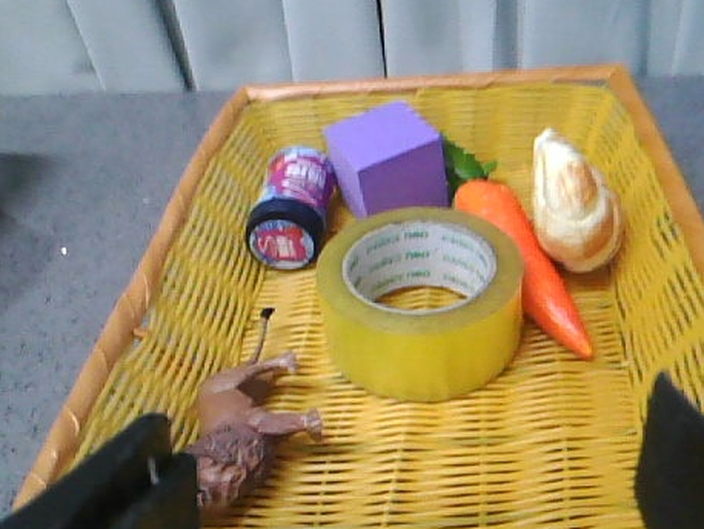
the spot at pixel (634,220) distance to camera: 433 mm
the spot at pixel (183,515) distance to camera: 114 mm
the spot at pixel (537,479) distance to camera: 344 mm
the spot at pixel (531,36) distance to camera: 656 mm
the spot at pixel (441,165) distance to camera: 488 mm
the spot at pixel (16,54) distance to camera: 744 mm
